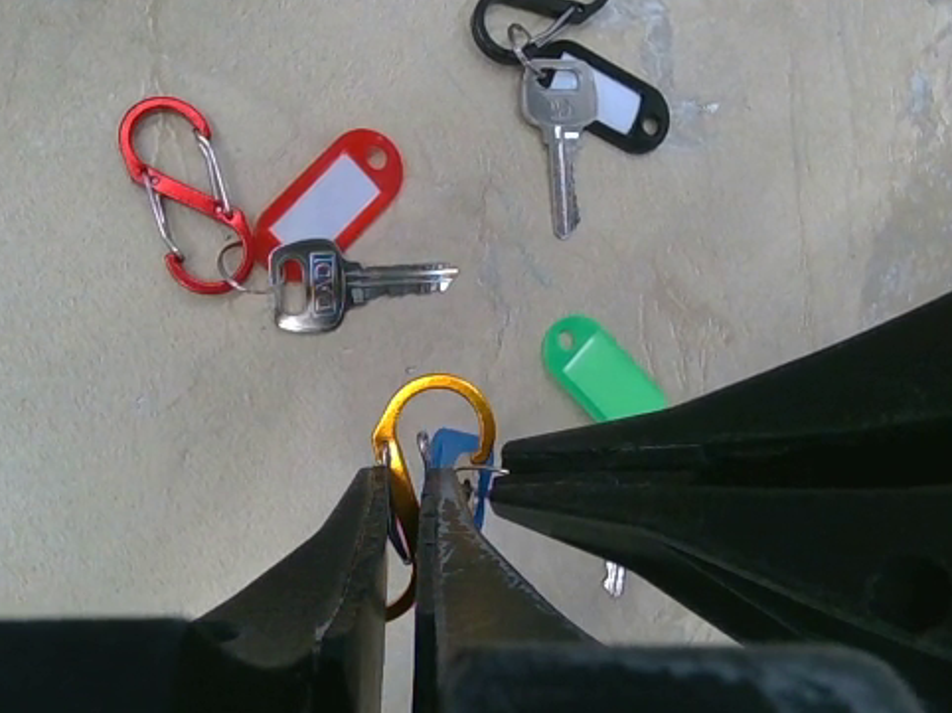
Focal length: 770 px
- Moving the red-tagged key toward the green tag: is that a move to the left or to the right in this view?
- right
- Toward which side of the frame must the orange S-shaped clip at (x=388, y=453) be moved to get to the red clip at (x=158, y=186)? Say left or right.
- left
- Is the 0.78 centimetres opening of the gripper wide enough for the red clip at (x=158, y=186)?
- no
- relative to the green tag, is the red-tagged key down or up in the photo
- up
